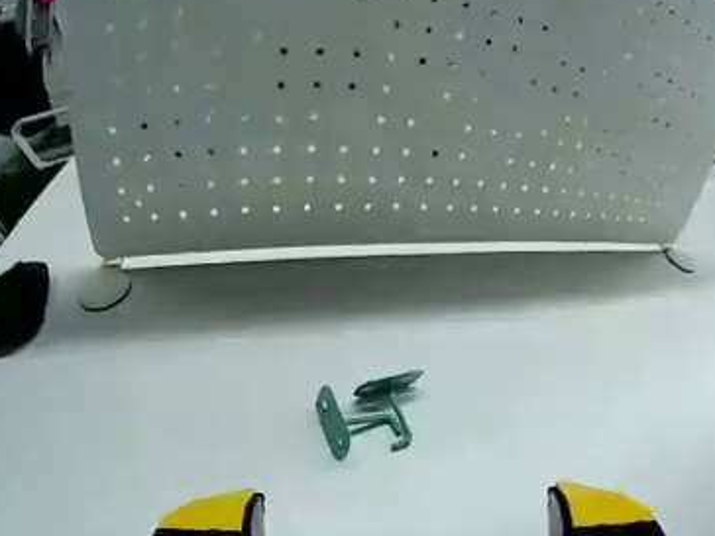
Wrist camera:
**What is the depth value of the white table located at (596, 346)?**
30.6 centimeters.

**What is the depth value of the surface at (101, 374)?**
24.1 centimeters.

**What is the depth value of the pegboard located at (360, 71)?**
28.5 centimeters.

